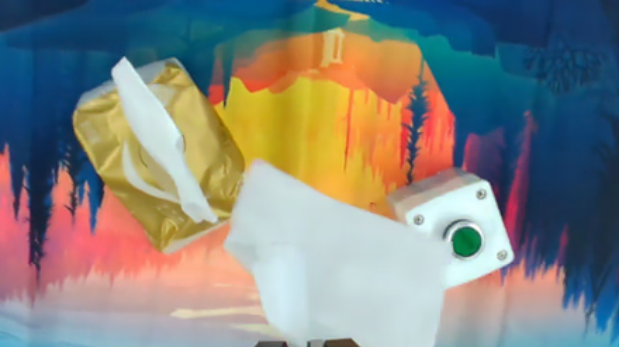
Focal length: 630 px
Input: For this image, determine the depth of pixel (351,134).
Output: Estimated at 54.2 cm.
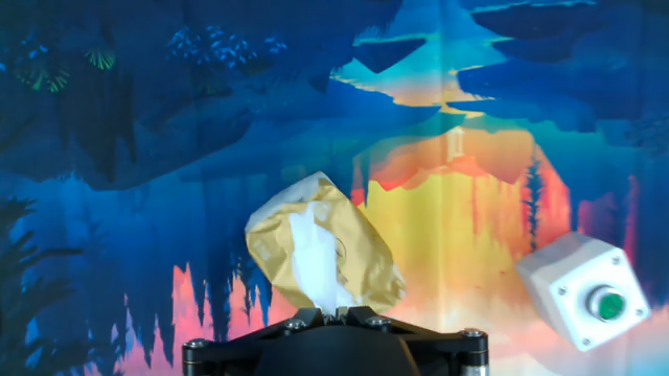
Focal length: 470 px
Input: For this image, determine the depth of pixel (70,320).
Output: Estimated at 44.4 cm.
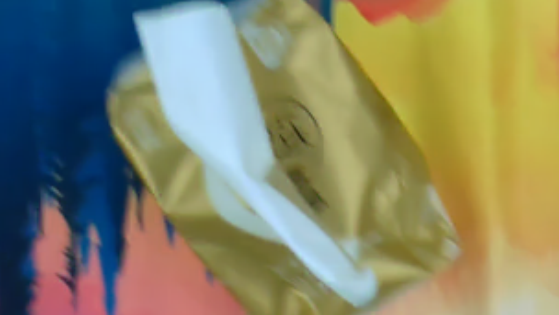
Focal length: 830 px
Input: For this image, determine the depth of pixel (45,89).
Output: Estimated at 36.9 cm.
